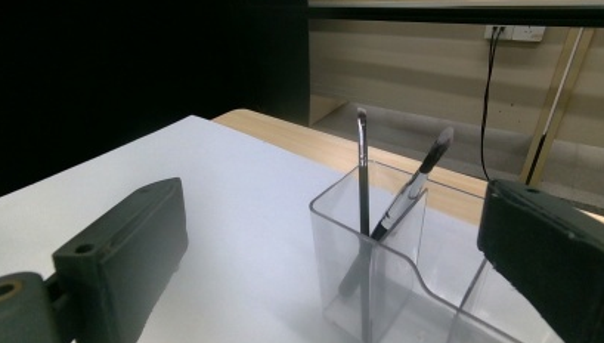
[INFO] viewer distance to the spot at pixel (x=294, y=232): 30.0 cm.
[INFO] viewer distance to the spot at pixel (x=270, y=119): 57.8 cm.
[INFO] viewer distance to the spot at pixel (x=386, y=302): 16.6 cm.
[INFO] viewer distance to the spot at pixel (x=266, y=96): 126.4 cm.
